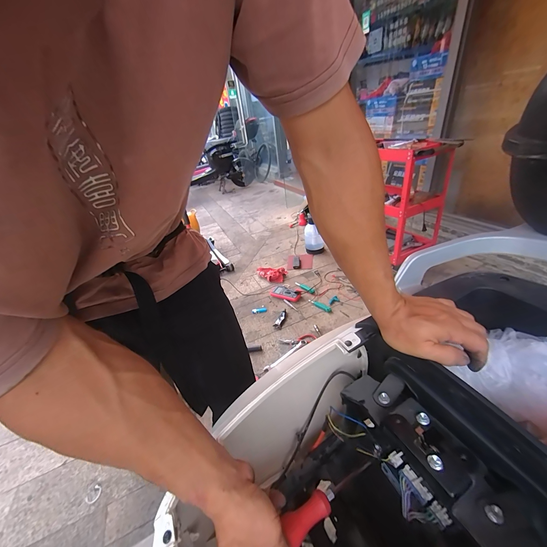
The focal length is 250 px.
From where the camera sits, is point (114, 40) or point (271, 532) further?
point (271, 532)

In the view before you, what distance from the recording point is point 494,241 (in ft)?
1.369

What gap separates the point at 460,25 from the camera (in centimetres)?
127.0

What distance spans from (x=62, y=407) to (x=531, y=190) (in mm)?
618

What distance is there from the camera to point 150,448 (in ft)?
0.741

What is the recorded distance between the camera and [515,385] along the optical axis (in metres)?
0.326

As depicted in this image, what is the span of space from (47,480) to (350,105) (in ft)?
4.282

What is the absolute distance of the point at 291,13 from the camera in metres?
0.181

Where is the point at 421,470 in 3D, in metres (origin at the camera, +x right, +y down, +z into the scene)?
(0.189, 0.251, 0.323)

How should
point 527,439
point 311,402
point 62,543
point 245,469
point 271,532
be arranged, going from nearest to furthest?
point 527,439 → point 271,532 → point 245,469 → point 311,402 → point 62,543

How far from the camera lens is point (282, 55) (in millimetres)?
194

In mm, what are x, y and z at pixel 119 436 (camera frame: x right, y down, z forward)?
(-131, 139, 215)

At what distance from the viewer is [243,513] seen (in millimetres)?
250

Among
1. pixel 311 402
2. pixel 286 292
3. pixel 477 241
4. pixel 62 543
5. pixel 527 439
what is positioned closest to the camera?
pixel 527 439

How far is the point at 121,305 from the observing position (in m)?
0.392

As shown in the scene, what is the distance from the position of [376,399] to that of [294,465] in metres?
0.251

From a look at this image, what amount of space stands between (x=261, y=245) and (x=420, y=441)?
6.330 feet

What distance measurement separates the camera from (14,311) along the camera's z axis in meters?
0.170

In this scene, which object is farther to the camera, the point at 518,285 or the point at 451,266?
the point at 451,266

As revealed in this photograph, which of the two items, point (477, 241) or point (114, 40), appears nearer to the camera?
point (114, 40)

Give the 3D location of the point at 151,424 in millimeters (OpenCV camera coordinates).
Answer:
(-112, 139, 232)

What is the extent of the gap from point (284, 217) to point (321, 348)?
88.96 inches

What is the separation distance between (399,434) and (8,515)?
1181mm
